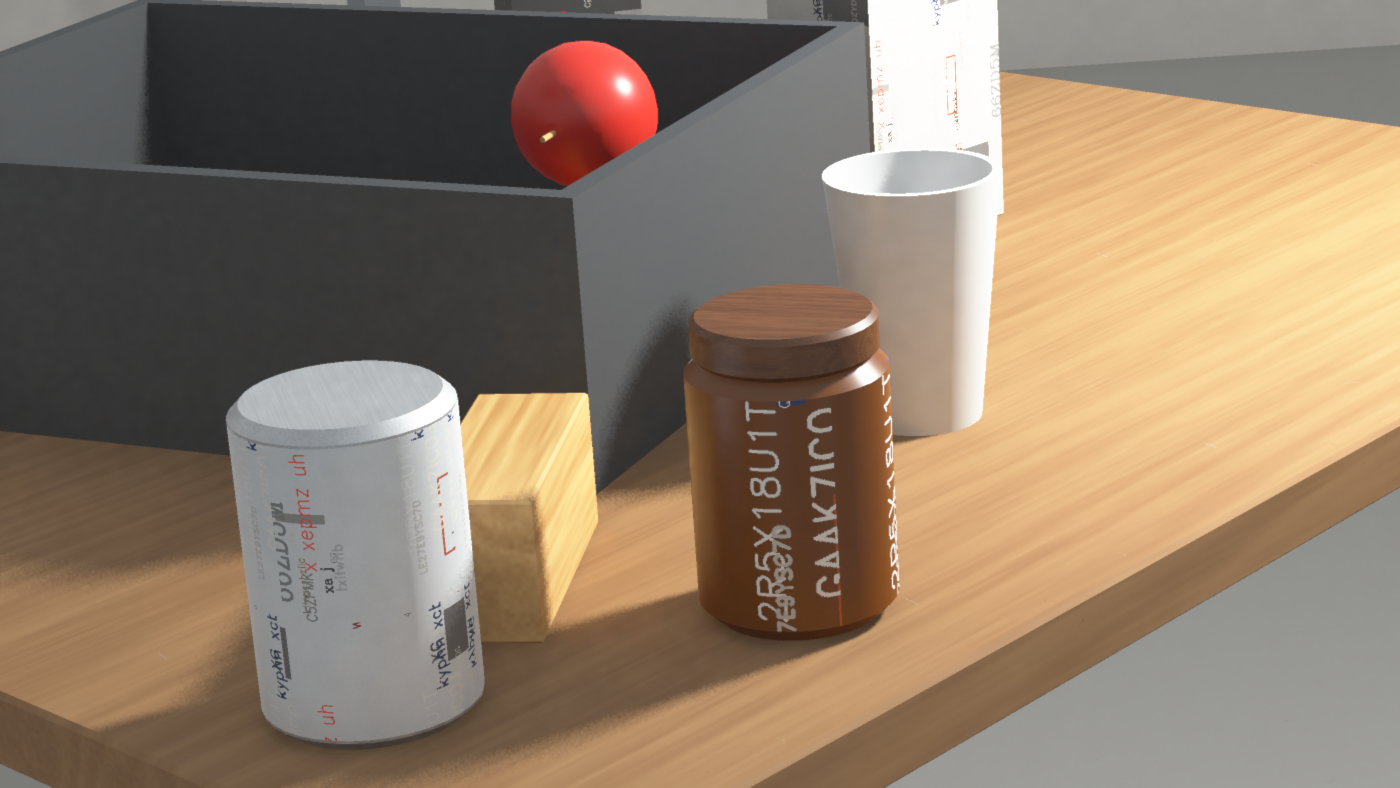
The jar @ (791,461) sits 99.7 centimeters from the camera.
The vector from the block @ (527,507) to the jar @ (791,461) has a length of 9.3 centimeters.
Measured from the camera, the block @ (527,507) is 101.9 centimeters away.
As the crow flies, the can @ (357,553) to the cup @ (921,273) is 32.1 centimeters.
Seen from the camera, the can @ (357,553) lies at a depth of 94.0 centimeters.
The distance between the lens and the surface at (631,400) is 119.0 centimeters.
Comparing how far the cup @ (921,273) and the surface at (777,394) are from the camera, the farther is the cup @ (921,273).
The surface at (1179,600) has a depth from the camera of 109.2 centimeters.
